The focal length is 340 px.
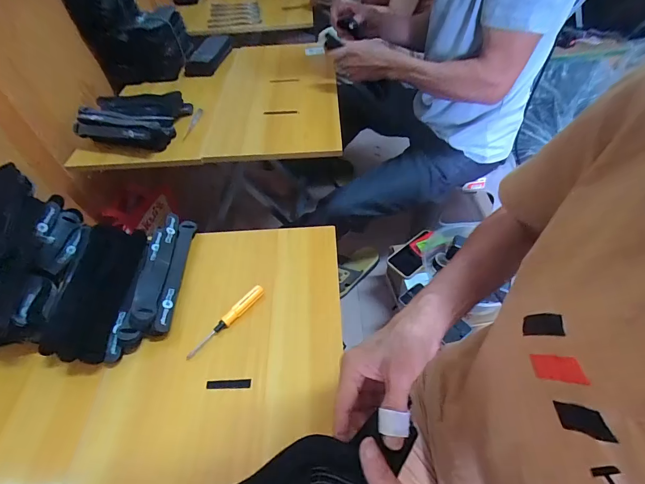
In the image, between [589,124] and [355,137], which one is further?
[355,137]

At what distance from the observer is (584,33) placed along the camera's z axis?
69.82 inches

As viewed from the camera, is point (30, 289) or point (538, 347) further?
point (30, 289)

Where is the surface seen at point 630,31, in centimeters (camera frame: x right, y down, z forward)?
(182.7, -124.7, 199.0)

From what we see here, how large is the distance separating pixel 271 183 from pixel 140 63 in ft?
1.85

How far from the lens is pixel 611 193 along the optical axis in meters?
0.20

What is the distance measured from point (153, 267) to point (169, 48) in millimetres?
709

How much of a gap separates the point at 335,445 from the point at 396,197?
2.203ft

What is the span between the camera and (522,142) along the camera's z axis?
3.961 ft

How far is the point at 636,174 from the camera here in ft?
0.61

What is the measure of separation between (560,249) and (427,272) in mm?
655

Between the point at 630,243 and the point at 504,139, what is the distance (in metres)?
0.76

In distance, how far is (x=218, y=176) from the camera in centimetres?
114.3

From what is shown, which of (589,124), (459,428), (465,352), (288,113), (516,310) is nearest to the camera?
(589,124)

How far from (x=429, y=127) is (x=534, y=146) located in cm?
57.8

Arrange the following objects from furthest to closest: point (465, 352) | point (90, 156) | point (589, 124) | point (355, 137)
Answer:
point (355, 137)
point (90, 156)
point (465, 352)
point (589, 124)

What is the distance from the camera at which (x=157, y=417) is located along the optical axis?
39.6 cm

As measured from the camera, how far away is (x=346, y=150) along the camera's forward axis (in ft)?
4.19

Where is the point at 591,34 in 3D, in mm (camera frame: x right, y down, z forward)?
(1436, -1106, 1793)

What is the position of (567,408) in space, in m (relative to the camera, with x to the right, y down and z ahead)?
(0.147, 0.100, 0.202)

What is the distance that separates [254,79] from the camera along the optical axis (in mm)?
1153

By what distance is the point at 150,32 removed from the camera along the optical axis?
2.780ft

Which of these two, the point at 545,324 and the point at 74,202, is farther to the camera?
the point at 74,202
